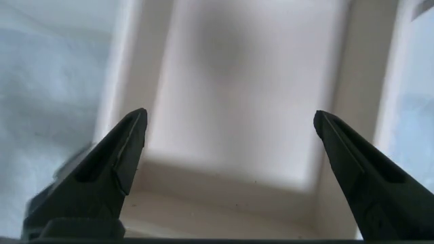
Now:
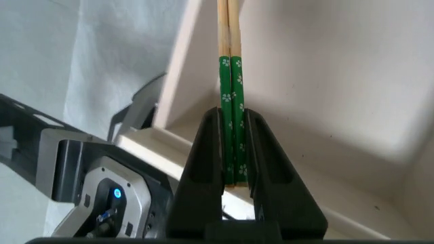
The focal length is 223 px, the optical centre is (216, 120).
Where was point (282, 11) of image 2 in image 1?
[194, 82]
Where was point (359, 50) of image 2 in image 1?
[260, 107]
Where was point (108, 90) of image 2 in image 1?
[21, 168]
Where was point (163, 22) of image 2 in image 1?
[86, 89]
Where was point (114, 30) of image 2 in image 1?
[27, 101]
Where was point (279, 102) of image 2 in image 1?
[206, 159]
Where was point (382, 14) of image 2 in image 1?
[269, 80]
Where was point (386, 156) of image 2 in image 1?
[300, 189]
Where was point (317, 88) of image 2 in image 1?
[235, 142]
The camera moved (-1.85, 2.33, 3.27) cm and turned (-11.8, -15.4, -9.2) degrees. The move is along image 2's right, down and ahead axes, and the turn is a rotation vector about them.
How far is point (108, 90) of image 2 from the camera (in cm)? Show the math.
Same point in image 1: (21, 168)
Lens distortion: small
With the camera's turn undone = (21, 168) rotated by (11.8, 15.4, 9.2) degrees = (109, 95)
Parallax in y = 95 - 90 = 5 px, too small to triangulate
Depth by eye ≈ 100.7 cm
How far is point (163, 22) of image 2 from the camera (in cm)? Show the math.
Same point in image 1: (86, 89)
Lens distortion: small
With the camera's turn undone = (86, 89) rotated by (11.8, 15.4, 9.2) degrees = (162, 31)
Parallax in y = 31 - 22 = 9 px, too small to triangulate
Depth by eye ≈ 84.0 cm
